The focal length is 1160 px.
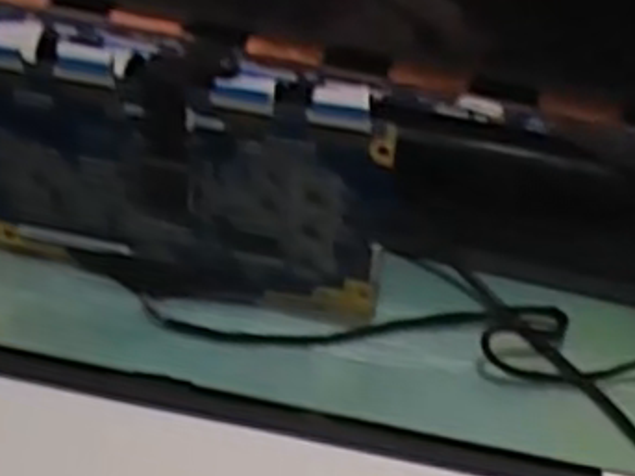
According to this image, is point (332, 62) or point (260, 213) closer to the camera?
point (260, 213)

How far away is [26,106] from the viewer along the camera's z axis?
506 millimetres

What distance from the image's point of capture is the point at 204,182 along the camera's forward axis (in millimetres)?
509

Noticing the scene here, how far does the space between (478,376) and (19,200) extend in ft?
0.739

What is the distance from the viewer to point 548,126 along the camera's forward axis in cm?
53.2

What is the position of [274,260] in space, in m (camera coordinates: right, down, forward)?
(-0.019, 0.010, 0.520)

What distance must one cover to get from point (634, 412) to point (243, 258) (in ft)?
0.602

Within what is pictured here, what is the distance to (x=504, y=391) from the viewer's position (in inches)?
20.01

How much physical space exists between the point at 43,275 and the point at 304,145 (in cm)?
15.1

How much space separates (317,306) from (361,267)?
0.029 metres

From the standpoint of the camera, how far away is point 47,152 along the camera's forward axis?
520mm

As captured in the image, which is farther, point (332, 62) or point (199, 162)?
point (332, 62)

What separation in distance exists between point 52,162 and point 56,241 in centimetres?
4.6

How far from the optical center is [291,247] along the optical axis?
51.5 cm

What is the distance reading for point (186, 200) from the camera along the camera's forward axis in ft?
1.696

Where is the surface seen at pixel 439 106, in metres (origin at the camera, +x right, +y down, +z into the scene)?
(0.056, -0.060, 0.538)

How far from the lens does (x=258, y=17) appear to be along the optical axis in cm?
214.8

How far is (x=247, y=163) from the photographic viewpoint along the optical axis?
19.66 inches

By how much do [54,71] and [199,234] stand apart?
0.095 meters

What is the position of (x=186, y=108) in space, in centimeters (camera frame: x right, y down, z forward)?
(-5.5, -5.4, 48.7)
